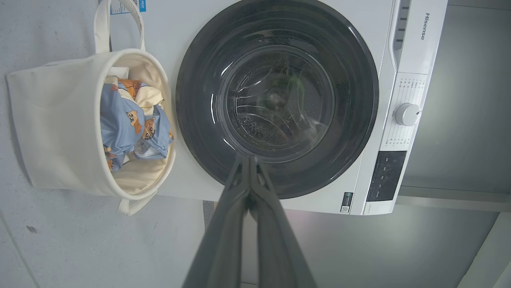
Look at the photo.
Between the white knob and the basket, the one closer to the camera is the basket.
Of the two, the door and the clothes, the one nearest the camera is the clothes.
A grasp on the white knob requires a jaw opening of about 5.2 cm.
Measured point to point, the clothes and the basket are 11.9 cm apart.
